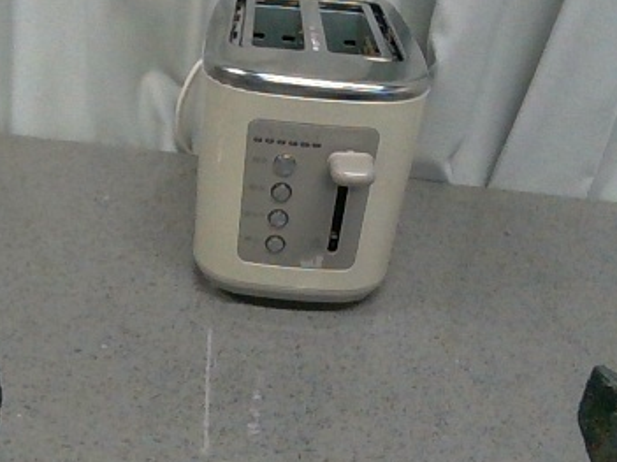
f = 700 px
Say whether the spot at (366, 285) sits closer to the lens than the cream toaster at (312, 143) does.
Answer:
No.
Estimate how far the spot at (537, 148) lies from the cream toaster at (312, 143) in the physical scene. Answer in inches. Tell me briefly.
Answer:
It comes to 13.7 in.
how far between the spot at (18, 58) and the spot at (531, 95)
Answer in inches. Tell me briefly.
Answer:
approx 20.1 in
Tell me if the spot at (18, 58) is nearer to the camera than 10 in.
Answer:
No.
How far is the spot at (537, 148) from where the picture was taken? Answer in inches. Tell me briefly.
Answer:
Its depth is about 28.5 in.
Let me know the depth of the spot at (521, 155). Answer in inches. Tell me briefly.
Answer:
That's 28.8 in.
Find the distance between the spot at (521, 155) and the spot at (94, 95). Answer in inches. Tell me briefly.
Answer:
~17.3 in
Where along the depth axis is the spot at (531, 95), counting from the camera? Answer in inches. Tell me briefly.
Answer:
27.3 in, roughly.
